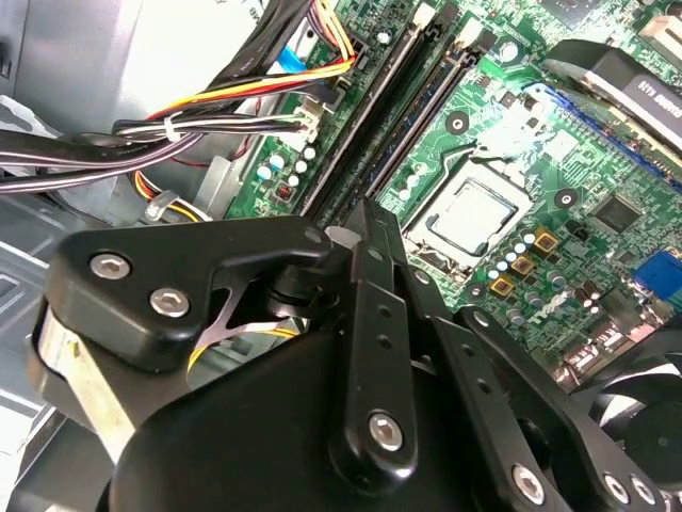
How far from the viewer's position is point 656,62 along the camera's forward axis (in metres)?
0.19

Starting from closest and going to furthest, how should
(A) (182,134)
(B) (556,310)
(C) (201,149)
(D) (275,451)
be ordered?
(D) (275,451), (A) (182,134), (C) (201,149), (B) (556,310)

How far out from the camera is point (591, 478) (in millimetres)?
81

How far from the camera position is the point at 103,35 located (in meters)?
0.23

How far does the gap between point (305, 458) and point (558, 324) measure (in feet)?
0.85

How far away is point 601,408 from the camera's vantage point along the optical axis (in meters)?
0.22

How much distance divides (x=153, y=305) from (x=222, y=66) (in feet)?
0.63

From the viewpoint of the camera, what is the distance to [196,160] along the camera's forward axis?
0.25 meters

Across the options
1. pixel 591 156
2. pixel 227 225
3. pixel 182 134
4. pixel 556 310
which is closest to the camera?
pixel 227 225

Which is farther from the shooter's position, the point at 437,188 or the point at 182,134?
the point at 437,188

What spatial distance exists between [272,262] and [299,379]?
0.120 feet

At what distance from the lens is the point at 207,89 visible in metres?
0.17

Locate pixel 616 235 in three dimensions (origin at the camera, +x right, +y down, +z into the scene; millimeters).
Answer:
(157, -10, 238)

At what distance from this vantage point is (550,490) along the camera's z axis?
6.7 cm

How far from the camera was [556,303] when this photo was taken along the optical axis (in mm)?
266

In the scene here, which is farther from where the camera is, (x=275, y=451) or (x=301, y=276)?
(x=301, y=276)

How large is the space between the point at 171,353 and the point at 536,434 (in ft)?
0.27

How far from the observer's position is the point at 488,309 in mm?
272

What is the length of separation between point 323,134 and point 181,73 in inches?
3.46

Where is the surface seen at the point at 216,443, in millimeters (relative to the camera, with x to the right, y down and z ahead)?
(-17, 27, 59)

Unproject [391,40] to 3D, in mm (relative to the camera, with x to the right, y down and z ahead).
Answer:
(24, -99, 195)

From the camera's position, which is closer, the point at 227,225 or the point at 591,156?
the point at 227,225

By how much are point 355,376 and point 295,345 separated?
0.02 m
